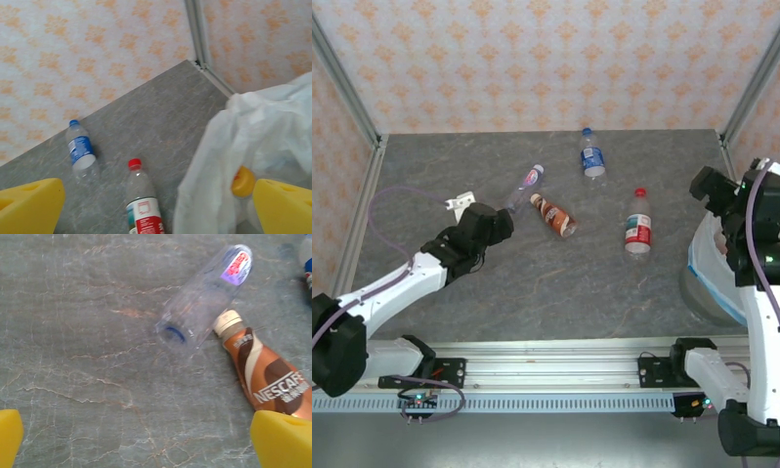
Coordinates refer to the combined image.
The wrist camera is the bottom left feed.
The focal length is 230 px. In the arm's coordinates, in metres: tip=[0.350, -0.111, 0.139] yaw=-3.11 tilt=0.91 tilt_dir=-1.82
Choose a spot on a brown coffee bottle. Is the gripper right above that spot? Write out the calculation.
Brown coffee bottle: pixel (272, 383)
Going straight down, the gripper lands at: (89, 429)
Offset right in the image ≈ 0.168 m
Offset up in the image ≈ 0.041 m
Image right, in the arm's axes = (cos(yaw), sin(yaw)) = (cos(-3.11), sin(-3.11)) = (-1.000, -0.032)
Image up, in the arm's axes = (-sin(yaw), cos(yaw)) = (0.032, -1.000)
Move = offset right * image right + offset up * image up = 0.168 * (-1.000, -0.032) + 0.041 * (0.032, -1.000) = (-0.167, -0.046) m
New position = tip + move = (0.350, -0.111) + (-0.167, -0.046) = (0.183, -0.157) m
Distance to move = sqrt((-0.167)^2 + (-0.046)^2) = 0.173 m
Lined up (within 0.02 m)? 0.173 >= 0.02, so no
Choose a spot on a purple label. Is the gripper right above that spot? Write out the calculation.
Purple label: pixel (231, 276)
Going straight down, the gripper lands at: (89, 429)
Offset right in the image ≈ 0.136 m
Offset up in the image ≈ 0.156 m
Image right, in the arm's axes = (cos(yaw), sin(yaw)) = (cos(-3.11), sin(-3.11)) = (-1.000, -0.032)
Image up, in the arm's axes = (-sin(yaw), cos(yaw)) = (0.032, -1.000)
Move = offset right * image right + offset up * image up = 0.136 * (-1.000, -0.032) + 0.156 * (0.032, -1.000) = (-0.131, -0.160) m
New position = tip + move = (0.350, -0.111) + (-0.131, -0.160) = (0.219, -0.271) m
Distance to move = sqrt((-0.131)^2 + (-0.160)^2) = 0.207 m
Lined up (within 0.02 m)? 0.207 >= 0.02, so no
